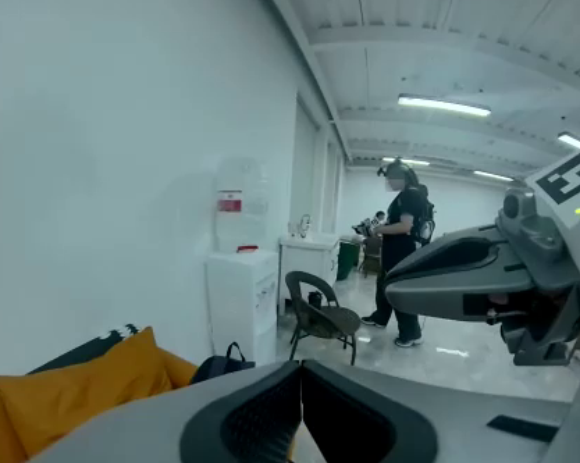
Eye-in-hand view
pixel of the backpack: column 223, row 364
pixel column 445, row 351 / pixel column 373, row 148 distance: 13.9 feet.
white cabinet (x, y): column 241, row 294
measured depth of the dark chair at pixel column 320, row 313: 3.4 feet.
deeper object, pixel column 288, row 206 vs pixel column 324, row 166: Pixel column 324, row 166.
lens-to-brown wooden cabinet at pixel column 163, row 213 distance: Not in this picture.
